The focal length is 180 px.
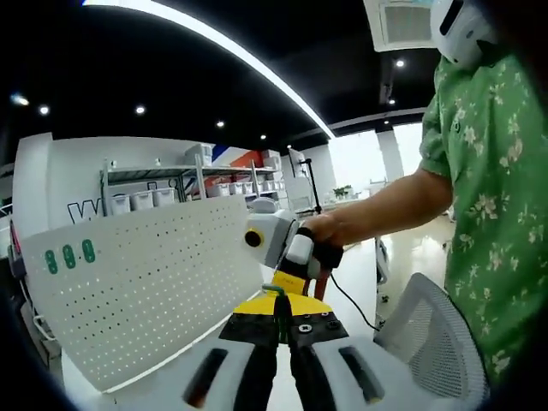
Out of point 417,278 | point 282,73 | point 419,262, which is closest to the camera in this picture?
point 417,278

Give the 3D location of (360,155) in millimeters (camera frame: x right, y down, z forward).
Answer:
(2516, -1673, 5029)

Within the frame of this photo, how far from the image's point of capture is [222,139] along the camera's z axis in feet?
12.591

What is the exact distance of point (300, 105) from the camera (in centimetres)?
287.7

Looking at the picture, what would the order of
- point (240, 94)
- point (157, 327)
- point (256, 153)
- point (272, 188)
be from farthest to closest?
point (256, 153) > point (272, 188) > point (240, 94) > point (157, 327)

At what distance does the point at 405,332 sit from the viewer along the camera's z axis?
0.682 ft

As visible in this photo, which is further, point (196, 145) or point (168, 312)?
point (196, 145)

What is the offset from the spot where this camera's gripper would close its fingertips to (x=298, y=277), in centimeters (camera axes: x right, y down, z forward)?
(1.9, 0.8, 2.1)

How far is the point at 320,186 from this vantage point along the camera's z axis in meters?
5.690

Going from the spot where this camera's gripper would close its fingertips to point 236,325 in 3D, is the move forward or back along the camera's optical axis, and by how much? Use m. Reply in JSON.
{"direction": "back", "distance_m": 0.056}

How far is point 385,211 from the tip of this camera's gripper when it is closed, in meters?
0.230

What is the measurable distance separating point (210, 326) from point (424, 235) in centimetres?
377.4

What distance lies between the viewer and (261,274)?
2.176 ft

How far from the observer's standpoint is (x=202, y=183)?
8.306 ft

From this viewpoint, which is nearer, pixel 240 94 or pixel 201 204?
pixel 201 204

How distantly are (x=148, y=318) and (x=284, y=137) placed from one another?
18.078 feet

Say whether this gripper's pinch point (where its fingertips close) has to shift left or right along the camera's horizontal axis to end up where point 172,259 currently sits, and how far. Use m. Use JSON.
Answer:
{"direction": "left", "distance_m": 0.252}

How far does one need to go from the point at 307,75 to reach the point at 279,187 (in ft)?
9.907

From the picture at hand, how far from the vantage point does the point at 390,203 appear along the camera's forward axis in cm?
25.9

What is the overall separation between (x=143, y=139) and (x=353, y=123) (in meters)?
5.042

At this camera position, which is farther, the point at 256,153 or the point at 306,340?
the point at 256,153

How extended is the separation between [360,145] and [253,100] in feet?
11.920

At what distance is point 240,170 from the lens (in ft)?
12.099

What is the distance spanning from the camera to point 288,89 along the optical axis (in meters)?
2.238

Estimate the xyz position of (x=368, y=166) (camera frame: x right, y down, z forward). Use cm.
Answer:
(274.3, -131.0, 493.6)

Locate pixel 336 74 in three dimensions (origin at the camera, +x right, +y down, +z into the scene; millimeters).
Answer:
(1023, -2414, 2441)

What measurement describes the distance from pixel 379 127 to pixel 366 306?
19.130 ft
